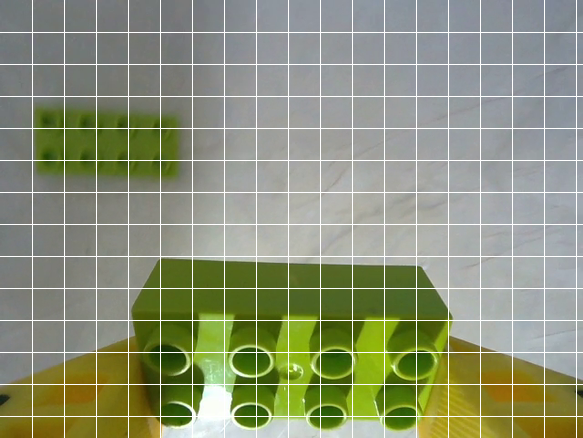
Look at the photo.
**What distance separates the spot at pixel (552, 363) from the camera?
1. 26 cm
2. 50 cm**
1

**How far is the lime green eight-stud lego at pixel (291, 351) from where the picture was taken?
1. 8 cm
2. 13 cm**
1

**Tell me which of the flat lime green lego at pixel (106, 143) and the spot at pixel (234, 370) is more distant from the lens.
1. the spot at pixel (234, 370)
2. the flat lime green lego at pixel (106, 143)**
2

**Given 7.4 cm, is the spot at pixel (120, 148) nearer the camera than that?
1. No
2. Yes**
1

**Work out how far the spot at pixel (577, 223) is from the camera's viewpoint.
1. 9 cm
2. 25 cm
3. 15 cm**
2

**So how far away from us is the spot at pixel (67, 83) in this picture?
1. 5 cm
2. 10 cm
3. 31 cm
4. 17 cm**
4

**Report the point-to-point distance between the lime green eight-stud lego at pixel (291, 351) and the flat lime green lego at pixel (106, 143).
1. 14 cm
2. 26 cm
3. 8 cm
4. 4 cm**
1

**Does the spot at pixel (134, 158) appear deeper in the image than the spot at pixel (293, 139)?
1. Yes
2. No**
2

